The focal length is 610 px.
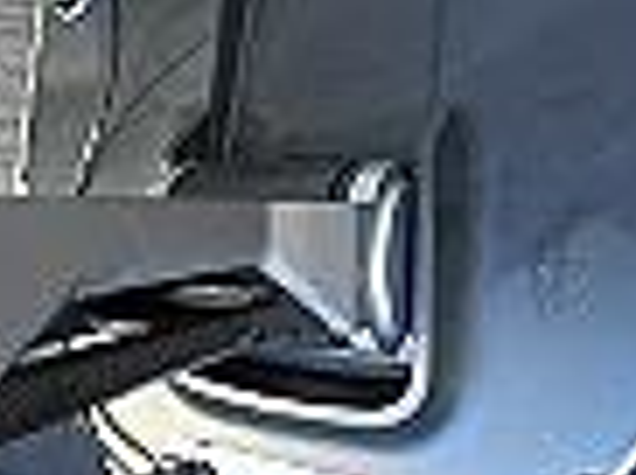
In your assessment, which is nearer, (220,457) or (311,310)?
(311,310)

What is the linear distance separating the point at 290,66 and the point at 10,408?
406 millimetres

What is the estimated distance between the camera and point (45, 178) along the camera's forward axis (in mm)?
587

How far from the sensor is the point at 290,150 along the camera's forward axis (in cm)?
50.9

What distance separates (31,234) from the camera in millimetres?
168

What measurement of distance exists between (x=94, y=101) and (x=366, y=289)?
361 millimetres

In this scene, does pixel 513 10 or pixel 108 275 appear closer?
pixel 108 275

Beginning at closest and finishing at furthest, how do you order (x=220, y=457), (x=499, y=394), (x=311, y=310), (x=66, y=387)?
(x=66, y=387)
(x=311, y=310)
(x=499, y=394)
(x=220, y=457)

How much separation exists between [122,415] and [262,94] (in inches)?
12.02

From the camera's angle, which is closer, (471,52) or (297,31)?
(471,52)

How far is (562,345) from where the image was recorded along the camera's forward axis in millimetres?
399

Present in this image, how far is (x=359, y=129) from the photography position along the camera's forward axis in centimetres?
48.9

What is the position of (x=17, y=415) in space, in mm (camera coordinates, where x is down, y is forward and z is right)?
(53, 176, -89)

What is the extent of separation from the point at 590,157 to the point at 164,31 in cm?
37.1

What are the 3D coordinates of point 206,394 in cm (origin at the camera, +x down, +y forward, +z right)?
(12.6, 49.0, -9.0)

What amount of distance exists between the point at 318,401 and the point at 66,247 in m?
0.29

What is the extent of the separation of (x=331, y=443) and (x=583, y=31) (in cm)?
33.0

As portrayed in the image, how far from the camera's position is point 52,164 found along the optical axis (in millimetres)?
585

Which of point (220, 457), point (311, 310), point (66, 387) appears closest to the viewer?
point (66, 387)

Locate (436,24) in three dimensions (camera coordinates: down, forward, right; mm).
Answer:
(-166, 475, 92)

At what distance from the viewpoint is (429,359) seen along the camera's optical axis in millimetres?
404

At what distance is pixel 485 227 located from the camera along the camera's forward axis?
421mm

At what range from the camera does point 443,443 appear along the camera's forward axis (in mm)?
422
